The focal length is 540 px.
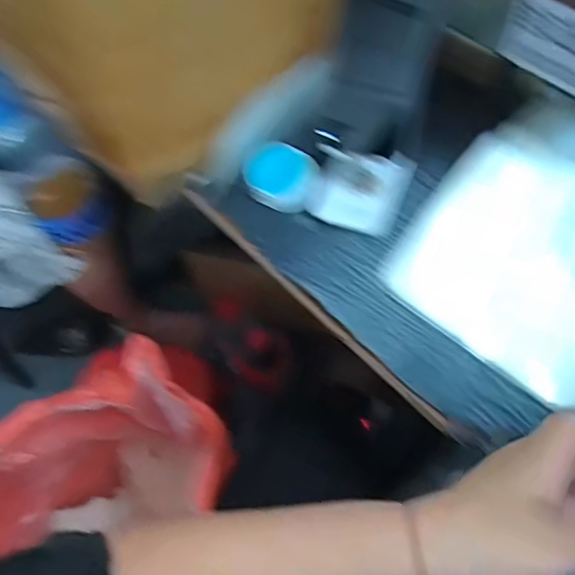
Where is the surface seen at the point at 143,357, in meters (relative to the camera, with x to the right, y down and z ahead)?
(-0.165, 0.081, 0.626)

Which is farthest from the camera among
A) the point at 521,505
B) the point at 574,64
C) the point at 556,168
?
the point at 556,168

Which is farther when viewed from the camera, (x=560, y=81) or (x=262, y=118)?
(x=262, y=118)

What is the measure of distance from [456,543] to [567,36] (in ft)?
1.243

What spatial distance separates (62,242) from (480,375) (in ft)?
1.822

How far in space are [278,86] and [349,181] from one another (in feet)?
0.367

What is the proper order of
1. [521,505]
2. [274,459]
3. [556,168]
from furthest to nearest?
[274,459] → [556,168] → [521,505]

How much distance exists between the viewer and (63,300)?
3.796ft

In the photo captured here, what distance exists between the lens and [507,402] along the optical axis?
402mm

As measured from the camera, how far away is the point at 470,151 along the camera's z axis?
48.9 cm

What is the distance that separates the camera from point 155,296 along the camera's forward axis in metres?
1.191

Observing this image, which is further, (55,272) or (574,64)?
(55,272)

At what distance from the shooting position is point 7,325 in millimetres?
1110

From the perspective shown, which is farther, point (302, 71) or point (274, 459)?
point (274, 459)

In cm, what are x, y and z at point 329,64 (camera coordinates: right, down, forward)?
(3.7, -19.4, 47.1)

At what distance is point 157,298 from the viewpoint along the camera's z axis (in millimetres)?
1194

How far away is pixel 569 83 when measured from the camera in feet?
1.405

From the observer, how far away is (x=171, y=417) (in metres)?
0.616

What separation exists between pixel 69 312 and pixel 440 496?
103.7cm

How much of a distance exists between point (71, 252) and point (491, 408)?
59.7cm

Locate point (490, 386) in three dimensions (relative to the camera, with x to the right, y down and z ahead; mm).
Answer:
(157, 76, 413)

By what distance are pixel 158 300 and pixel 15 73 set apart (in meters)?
0.723

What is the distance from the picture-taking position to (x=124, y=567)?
328 millimetres
